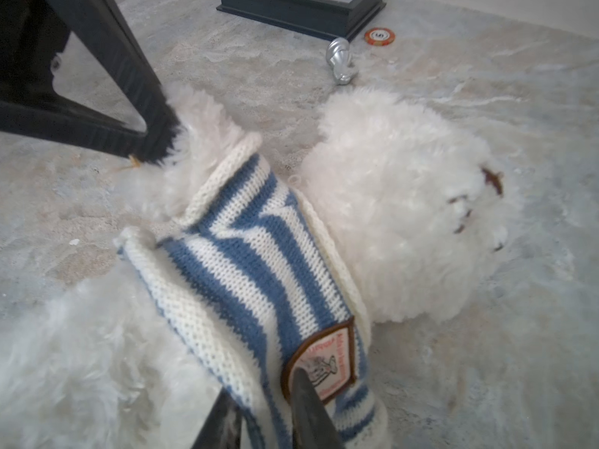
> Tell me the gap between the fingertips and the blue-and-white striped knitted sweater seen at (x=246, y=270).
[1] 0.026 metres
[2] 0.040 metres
2
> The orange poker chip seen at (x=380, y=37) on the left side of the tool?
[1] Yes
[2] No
2
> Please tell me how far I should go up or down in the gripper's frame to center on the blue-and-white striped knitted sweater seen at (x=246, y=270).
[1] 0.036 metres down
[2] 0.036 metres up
2
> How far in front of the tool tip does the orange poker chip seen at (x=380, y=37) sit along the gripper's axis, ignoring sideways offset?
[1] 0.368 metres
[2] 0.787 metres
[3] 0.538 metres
1
